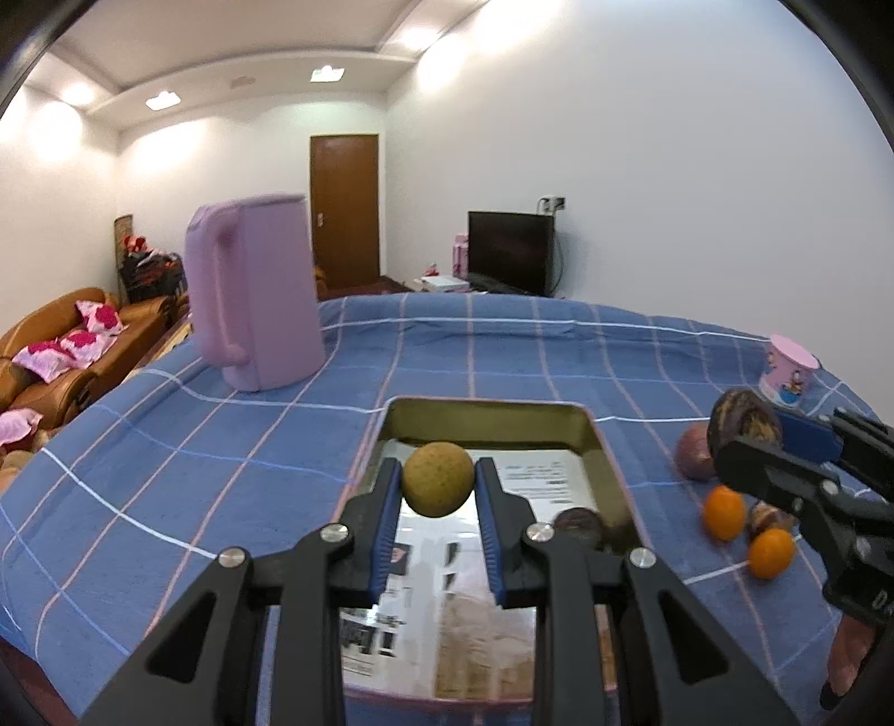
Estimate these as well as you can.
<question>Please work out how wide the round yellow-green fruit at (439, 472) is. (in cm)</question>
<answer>2.4 centimeters</answer>
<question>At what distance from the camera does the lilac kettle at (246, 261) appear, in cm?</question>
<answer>28.9 centimeters</answer>
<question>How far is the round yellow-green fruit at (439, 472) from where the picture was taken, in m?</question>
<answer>0.107 meters</answer>
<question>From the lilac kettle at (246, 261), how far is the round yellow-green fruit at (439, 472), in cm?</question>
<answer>30.4 centimeters</answer>
